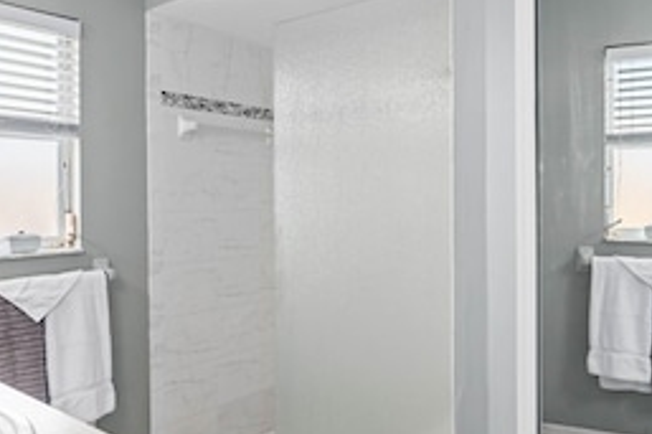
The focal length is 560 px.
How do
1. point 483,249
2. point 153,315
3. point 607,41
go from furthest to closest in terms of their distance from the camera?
point 153,315
point 483,249
point 607,41

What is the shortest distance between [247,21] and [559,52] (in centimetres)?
163

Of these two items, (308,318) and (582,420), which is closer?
(582,420)

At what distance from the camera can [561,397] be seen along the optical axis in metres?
1.46

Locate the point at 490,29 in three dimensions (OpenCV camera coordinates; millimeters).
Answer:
(440, -514, 1506)

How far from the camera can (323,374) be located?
233 centimetres

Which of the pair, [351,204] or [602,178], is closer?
[602,178]

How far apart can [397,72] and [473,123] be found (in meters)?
0.58

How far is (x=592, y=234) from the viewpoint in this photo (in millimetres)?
1412

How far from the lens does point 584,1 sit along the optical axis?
135 cm

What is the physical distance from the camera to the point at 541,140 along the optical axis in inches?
56.2

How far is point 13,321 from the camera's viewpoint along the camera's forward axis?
2.04 m

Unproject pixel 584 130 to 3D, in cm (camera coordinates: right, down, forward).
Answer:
(62, -22, 138)

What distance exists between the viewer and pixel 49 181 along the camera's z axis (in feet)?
7.43

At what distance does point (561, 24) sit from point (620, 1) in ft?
0.42

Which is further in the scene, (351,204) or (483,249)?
(351,204)

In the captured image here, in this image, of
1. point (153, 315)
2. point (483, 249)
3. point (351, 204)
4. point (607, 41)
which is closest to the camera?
point (607, 41)

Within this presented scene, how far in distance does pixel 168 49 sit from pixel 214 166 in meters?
0.61

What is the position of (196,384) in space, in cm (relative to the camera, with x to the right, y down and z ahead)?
(-65, 82, 279)

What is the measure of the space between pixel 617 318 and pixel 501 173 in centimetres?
45

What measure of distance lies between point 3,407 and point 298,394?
1.57 meters

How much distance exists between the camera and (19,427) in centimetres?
86

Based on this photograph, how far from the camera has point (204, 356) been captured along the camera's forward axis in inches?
111
